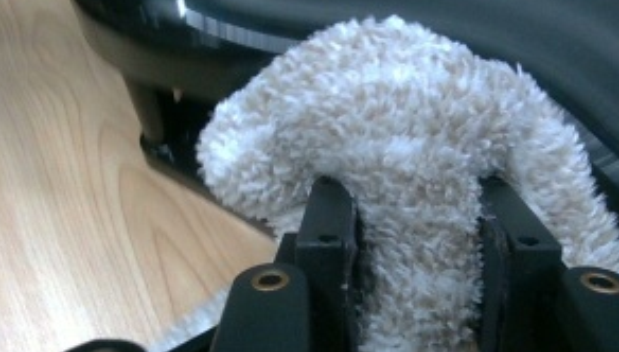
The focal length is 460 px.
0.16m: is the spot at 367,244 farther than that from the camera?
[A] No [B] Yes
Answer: [A] No
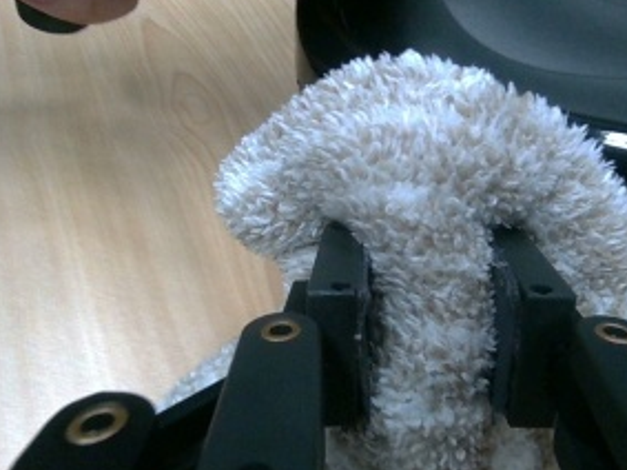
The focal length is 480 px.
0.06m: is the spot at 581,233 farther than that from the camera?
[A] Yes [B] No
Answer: [A] Yes
